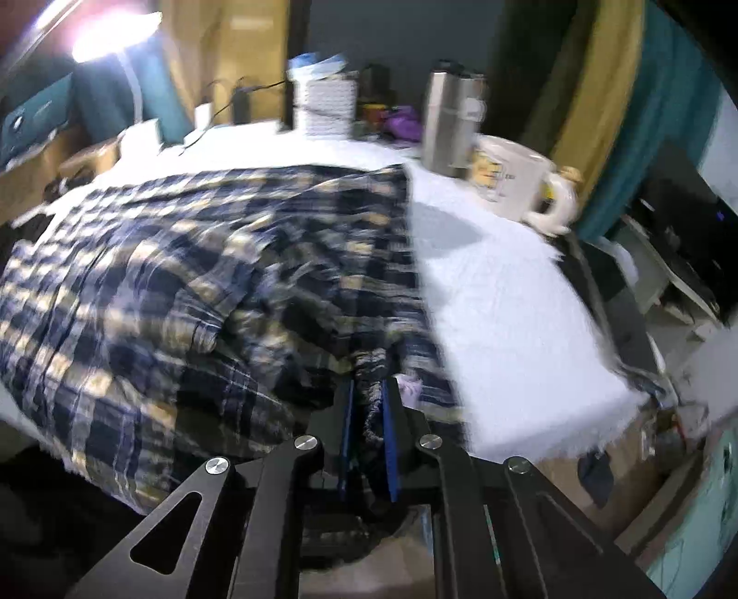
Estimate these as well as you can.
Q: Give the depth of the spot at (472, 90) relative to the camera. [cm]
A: Close to 24.9cm.
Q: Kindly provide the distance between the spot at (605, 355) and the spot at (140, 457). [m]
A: My estimate is 0.306m.
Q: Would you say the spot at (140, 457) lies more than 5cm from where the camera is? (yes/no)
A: Yes
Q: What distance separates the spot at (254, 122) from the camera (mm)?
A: 435mm.
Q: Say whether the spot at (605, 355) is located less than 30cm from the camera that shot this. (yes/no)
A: Yes
